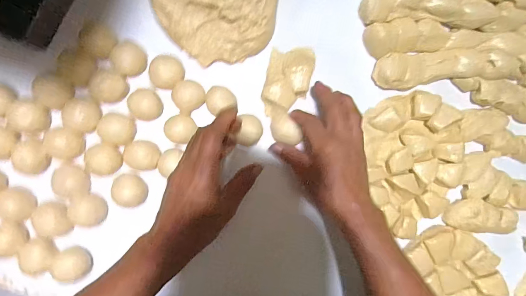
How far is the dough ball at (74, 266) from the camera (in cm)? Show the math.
Endpoints: (51, 264), (93, 264)
Actual span ≈ 5.4 cm
Apparent span = 93 − 51 = 42 px
Focal length ≈ 330 px
Distance = focal length × actual span / apparent span = 330 × 5.4 / 42 = 42.4 cm
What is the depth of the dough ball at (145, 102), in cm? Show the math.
Endpoints: (127, 104), (163, 104)
Actual span ≈ 4.8 cm
Apparent span = 163 − 127 = 36 px
Distance = focal length × actual span / apparent span = 330 × 4.8 / 36 = 44.0 cm
